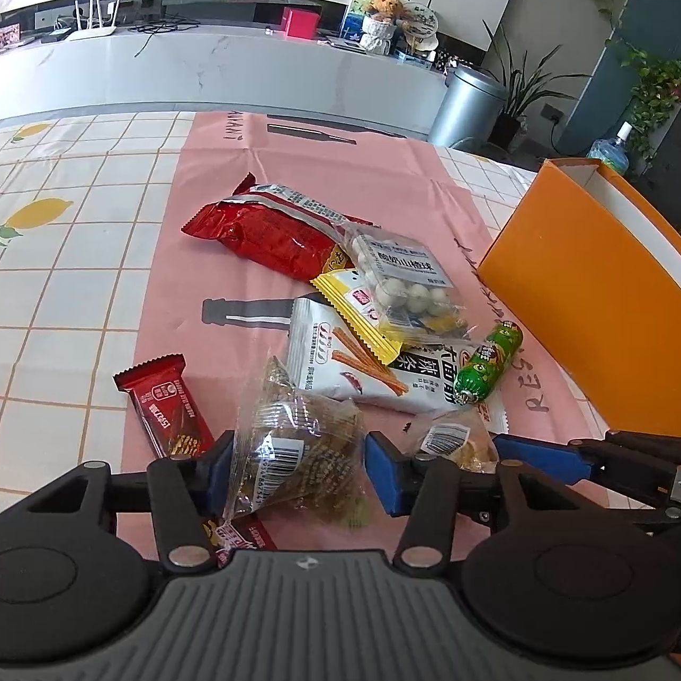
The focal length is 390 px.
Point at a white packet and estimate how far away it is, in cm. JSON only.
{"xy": [324, 360], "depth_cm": 20.4}
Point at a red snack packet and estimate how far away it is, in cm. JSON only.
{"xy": [274, 226], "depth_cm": 24.0}
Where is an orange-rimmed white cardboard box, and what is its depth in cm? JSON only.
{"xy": [589, 267], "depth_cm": 21.5}
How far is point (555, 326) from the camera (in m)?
0.255
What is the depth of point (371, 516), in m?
0.170
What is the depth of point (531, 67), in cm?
141.4
